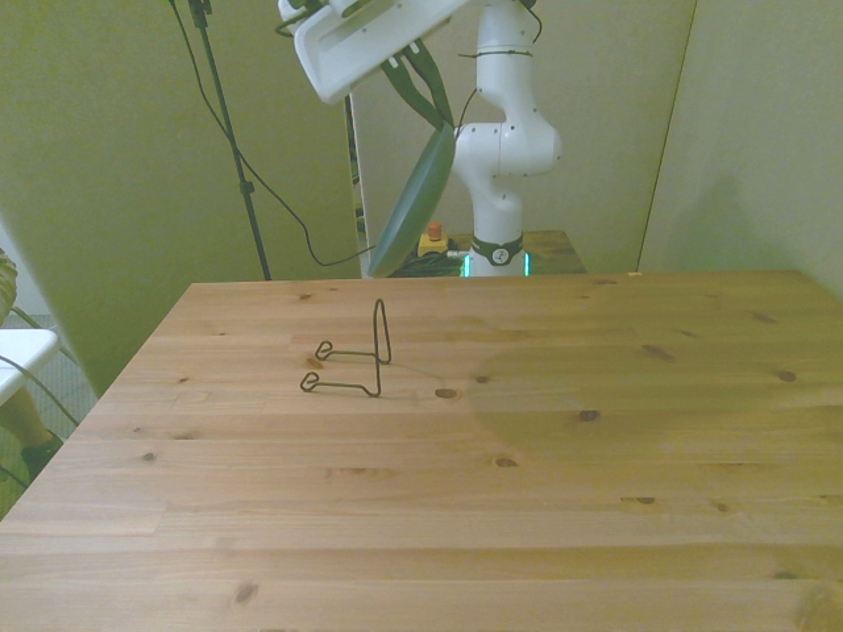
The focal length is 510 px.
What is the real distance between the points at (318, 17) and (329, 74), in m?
0.055
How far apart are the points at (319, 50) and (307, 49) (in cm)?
1.2
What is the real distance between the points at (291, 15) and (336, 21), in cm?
4.5
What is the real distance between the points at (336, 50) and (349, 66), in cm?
2.0
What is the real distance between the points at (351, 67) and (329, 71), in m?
0.023
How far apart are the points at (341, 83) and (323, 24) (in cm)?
5.8
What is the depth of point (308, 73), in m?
0.537
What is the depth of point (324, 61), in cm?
53.8
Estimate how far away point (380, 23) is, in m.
0.534
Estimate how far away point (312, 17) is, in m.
0.526
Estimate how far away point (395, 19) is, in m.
0.534
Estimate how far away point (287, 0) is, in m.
0.515
